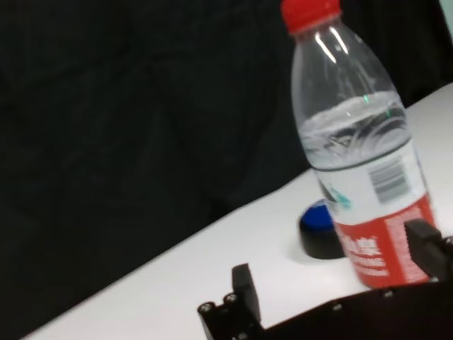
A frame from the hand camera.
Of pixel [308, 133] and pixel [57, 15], pixel [308, 133] is lower.
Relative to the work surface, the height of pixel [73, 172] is 161 millimetres.
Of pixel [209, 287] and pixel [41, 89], pixel [209, 287] is lower.
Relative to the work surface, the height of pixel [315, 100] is 169 millimetres.
